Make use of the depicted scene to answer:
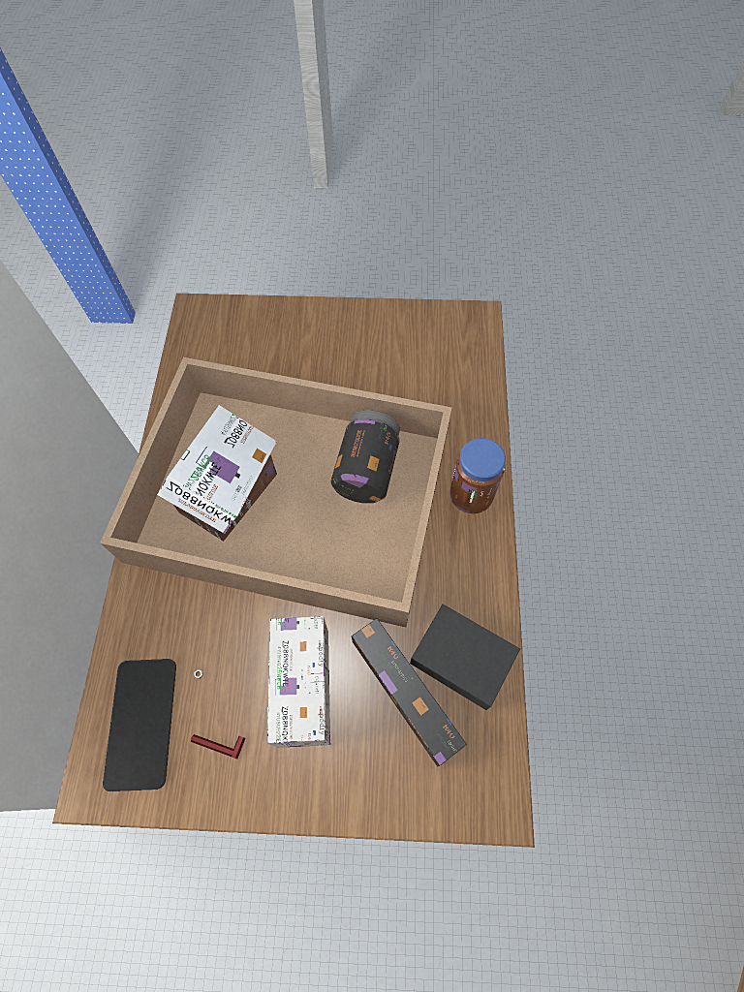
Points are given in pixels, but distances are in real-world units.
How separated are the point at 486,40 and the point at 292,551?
9.298 feet

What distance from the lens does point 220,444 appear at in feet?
2.636

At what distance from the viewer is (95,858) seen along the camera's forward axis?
138.5cm

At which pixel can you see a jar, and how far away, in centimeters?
(366,457), 82.9 centimeters

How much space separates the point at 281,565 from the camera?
2.783ft

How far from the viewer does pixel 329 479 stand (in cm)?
90.4

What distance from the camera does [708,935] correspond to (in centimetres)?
131.2

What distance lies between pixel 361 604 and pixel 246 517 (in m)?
0.227

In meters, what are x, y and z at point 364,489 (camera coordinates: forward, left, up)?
(0.838, 0.010, 0.009)

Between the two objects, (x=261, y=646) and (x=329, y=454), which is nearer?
(x=261, y=646)

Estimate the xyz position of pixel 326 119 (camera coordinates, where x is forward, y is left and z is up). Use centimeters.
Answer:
(220.4, 16.0, 133.7)

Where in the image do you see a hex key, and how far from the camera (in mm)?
(220, 747), 745 mm

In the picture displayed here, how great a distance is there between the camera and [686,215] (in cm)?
222.9

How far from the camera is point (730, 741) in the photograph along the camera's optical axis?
4.839 ft

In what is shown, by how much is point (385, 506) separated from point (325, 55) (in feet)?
6.434

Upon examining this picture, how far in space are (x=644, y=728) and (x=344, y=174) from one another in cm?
210.5

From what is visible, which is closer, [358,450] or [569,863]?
[358,450]

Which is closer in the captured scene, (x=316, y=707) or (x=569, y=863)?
(x=316, y=707)

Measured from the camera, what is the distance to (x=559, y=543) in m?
1.695
